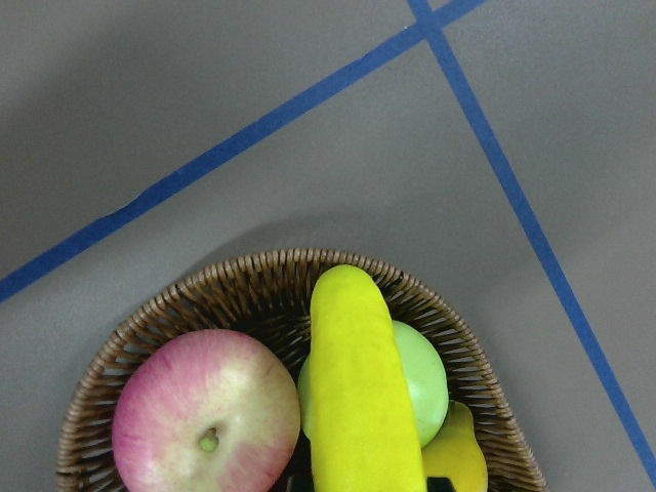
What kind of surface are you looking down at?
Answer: A grey surface with blue lines
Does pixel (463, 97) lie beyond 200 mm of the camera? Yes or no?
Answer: Yes.
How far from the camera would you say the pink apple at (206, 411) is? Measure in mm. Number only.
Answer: 195
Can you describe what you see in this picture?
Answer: A woven basket holds a pink and pale-green apple, a round light-green fruit and a yellow fruit, with a long bright yellow object above them, on a grey surface marked with blue lines.
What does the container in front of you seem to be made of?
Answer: It seems to be made of woven brown wicker.
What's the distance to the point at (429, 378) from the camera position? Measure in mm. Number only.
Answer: 223
